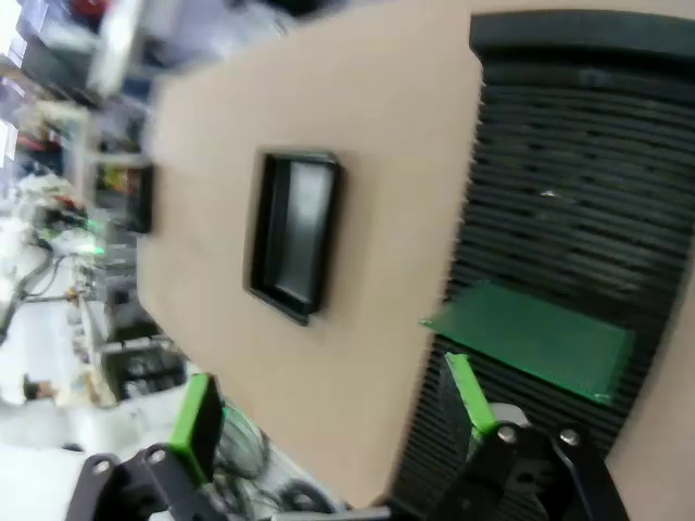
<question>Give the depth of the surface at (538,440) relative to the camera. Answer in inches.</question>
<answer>3.7 in</answer>
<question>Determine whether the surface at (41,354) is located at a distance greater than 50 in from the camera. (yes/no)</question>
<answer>Yes</answer>
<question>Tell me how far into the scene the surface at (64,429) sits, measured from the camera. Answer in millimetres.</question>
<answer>685 mm</answer>
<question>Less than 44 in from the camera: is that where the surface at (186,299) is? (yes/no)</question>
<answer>Yes</answer>
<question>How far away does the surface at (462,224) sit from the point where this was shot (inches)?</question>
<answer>11.7 in</answer>
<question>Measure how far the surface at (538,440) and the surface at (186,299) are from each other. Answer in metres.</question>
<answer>0.737 m</answer>
